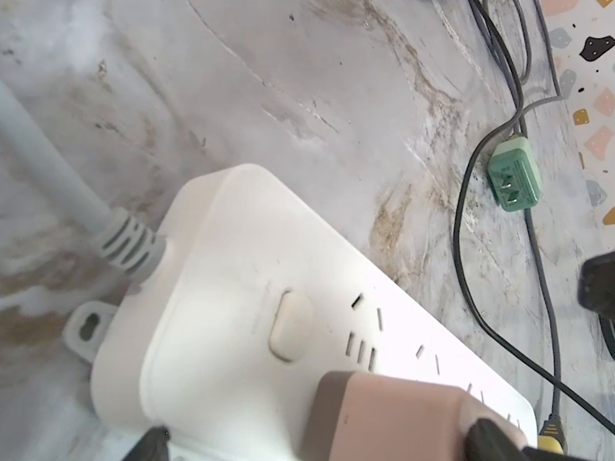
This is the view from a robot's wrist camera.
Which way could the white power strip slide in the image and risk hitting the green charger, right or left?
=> right
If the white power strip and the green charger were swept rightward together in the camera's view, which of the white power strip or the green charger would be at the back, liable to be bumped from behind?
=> the white power strip
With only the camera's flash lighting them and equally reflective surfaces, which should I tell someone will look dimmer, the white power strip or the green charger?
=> the green charger
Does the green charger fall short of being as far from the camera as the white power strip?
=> no
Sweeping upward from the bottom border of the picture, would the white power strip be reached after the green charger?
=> no
